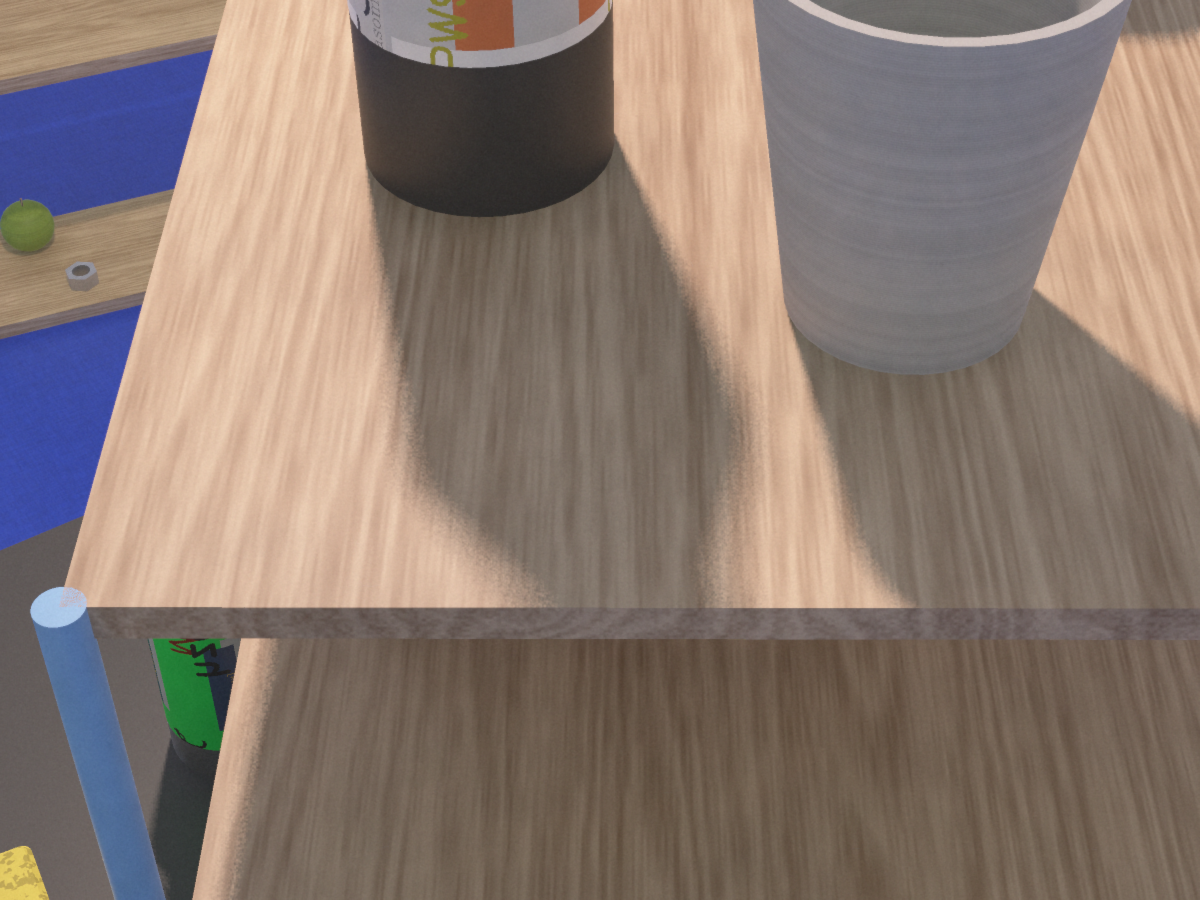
**Find the distance between the spot at pixel (634, 865) and the camera.**
The camera is 50.9 centimeters from the spot at pixel (634, 865).

**Find the distance between the spot at pixel (365, 478) and the camera.**
The camera is 41.1 centimeters from the spot at pixel (365, 478).

**Find the distance between the spot at pixel (569, 880) and the camera.**
The camera is 50.6 centimeters from the spot at pixel (569, 880).

**Find the distance between the spot at pixel (133, 162) and the camera.**
The camera is 256.5 centimeters from the spot at pixel (133, 162).

**Find the distance between the spot at pixel (844, 370) and the camera.**
The camera is 43.4 centimeters from the spot at pixel (844, 370).

**Find the distance between the spot at pixel (771, 705) and the camera.**
The camera is 54.6 centimeters from the spot at pixel (771, 705).

**Roughly how far is the spot at pixel (365, 478) from the spot at pixel (340, 173) in the actual scene?**
Approximately 10.5 centimeters.

